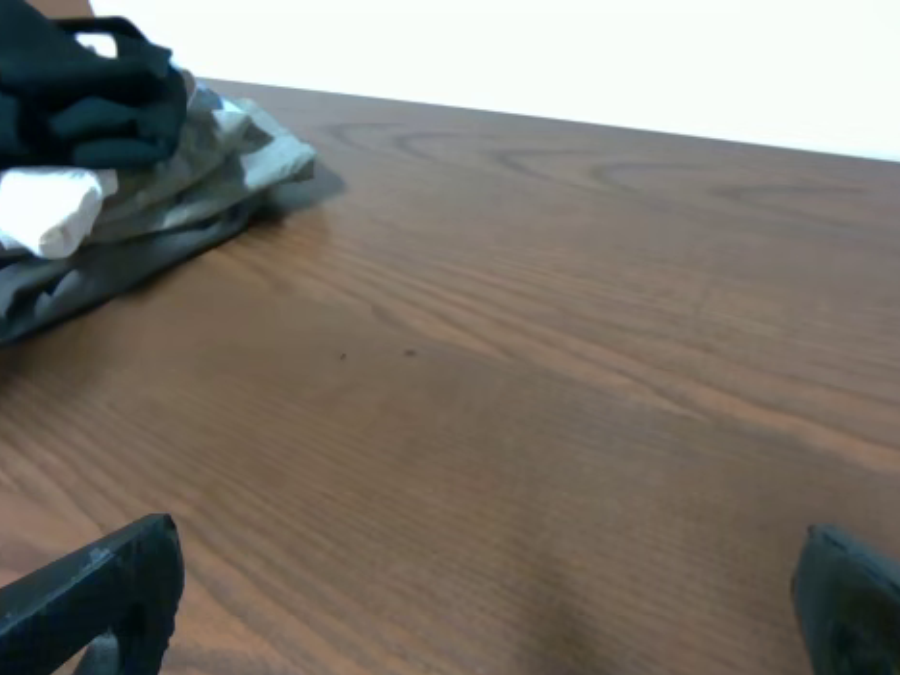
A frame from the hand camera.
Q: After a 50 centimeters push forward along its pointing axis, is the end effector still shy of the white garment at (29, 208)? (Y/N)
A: N
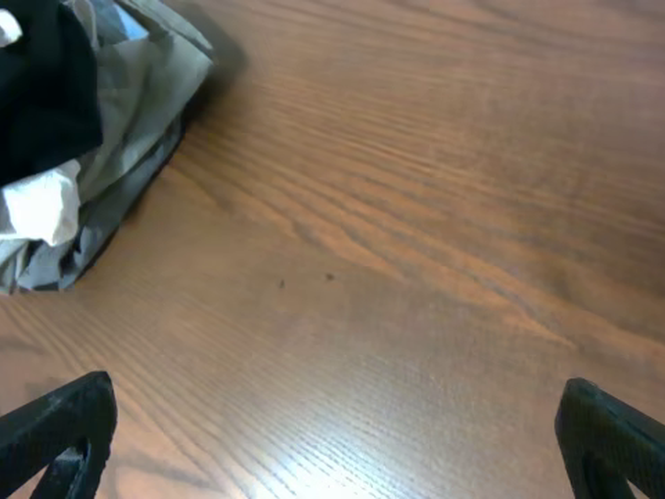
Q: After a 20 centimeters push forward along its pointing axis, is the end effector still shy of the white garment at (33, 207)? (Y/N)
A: Y
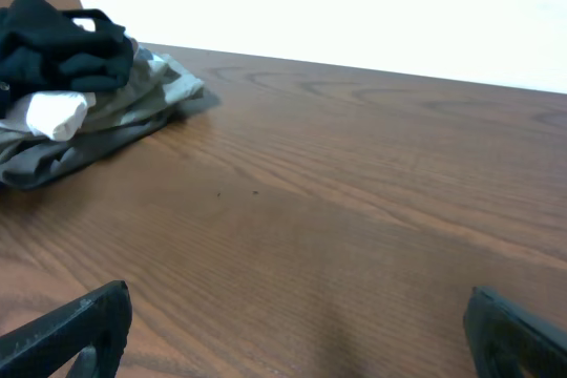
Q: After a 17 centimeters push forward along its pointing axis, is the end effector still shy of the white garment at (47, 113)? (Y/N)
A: Y
